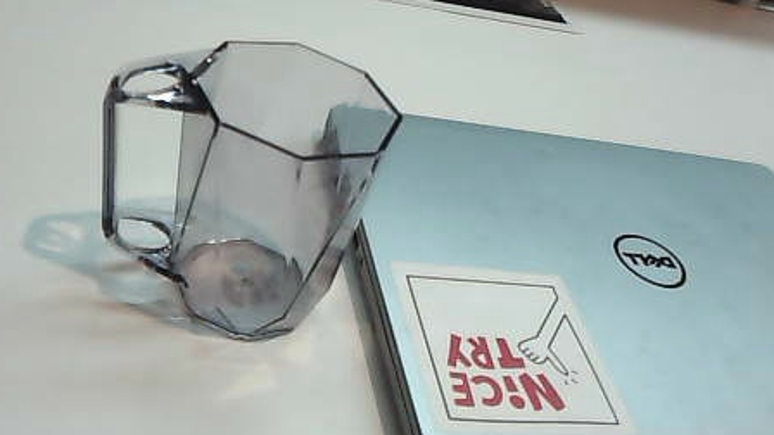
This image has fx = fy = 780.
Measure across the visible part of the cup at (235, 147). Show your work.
Physical span ≈ 10.9 cm
Edge pixels: (174, 288), (282, 41)
Span in pixels = sqrt((282 - 174)^2 + (288 - 41)^2) = 270 px
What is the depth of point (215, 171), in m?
0.27
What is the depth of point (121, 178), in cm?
38.1
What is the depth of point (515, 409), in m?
0.31
